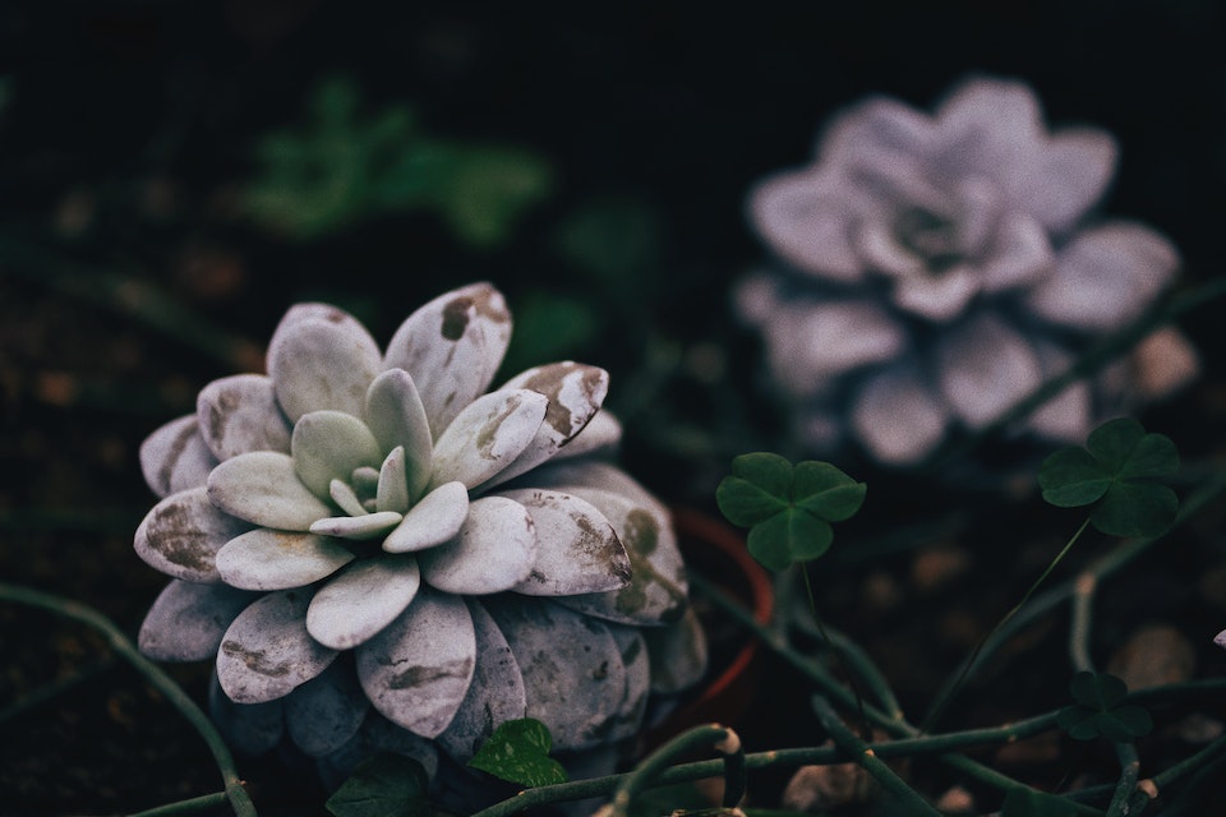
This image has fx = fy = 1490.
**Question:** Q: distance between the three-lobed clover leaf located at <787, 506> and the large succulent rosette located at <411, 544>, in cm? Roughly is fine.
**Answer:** From the three-lobed clover leaf located at <787, 506> to the large succulent rosette located at <411, 544> it is 6 centimeters.

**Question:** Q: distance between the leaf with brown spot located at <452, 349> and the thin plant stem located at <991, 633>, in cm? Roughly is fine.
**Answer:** From the leaf with brown spot located at <452, 349> to the thin plant stem located at <991, 633> it is 11 centimeters.

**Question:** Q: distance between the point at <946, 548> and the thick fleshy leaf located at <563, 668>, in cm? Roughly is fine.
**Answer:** From the point at <946, 548> to the thick fleshy leaf located at <563, 668> it is 14 centimeters.

